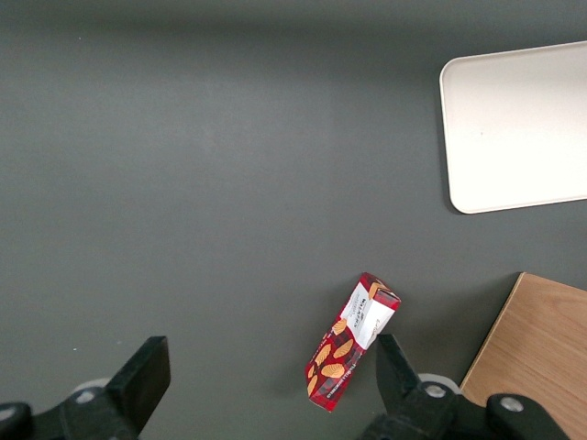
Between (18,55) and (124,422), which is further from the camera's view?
(18,55)

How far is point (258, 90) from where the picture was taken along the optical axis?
612 millimetres

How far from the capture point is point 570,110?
0.612 meters

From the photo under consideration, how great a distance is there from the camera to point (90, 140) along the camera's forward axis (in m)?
0.620

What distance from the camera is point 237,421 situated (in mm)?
669

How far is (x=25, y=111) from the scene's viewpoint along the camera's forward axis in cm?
61.5

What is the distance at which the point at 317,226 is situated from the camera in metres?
0.634

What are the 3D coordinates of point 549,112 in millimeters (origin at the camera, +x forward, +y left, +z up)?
(612, -439, 195)

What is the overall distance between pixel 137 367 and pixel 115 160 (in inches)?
23.23

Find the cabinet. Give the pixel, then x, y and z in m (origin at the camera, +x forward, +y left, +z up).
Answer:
(537, 357), at (0.523, -0.356, -0.197)

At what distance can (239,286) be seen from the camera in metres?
0.644

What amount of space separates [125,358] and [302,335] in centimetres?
33.2

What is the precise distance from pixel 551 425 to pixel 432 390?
28 mm

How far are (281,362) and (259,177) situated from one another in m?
0.342

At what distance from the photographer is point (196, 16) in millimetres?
601

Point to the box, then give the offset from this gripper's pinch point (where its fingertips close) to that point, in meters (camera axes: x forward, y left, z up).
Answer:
[351, 342], offset (0.401, -0.100, -0.135)

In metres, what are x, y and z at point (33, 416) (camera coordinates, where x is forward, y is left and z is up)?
(0.103, 0.076, -0.056)

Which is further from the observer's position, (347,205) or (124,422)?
(347,205)
